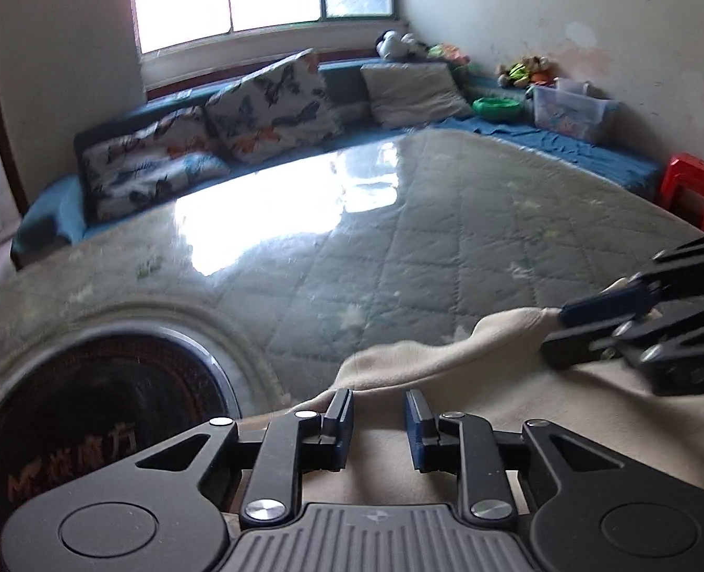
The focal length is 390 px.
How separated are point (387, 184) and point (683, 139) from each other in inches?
72.30

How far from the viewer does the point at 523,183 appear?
402 mm

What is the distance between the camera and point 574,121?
155.8 centimetres

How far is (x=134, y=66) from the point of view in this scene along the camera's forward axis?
144.8 centimetres

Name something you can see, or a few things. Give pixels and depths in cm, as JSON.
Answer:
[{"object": "cream garment", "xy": [533, 407], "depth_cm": 15.3}, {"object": "round dark inset plate", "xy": [90, 407], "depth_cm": 19.7}, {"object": "tabletop", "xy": [481, 229], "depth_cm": 32.1}]

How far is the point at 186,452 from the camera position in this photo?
82 mm

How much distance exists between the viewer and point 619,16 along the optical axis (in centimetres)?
122.7

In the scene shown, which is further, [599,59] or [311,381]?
[599,59]

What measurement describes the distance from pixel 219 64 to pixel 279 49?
42.8 cm

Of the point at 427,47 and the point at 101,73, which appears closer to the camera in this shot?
the point at 101,73

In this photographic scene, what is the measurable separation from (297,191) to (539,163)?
31.9 cm

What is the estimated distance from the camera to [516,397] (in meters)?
0.160

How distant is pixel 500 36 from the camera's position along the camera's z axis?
76.53 inches

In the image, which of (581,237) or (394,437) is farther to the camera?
(581,237)

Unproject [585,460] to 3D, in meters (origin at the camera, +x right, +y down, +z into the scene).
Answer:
(0.054, 0.041, 0.072)

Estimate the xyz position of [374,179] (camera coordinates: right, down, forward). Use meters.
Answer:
(0.024, -0.122, 0.431)

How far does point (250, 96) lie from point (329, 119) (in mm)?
420

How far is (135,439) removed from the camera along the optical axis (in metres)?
0.178
